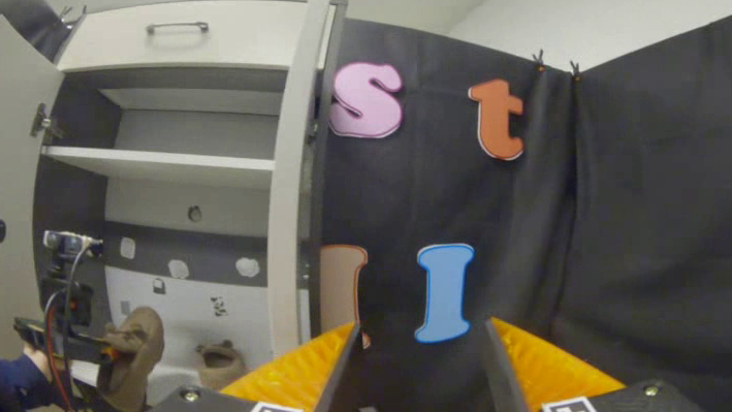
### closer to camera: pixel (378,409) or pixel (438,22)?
pixel (378,409)

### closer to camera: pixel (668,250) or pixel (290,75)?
pixel (290,75)

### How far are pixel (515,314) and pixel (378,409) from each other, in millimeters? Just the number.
533

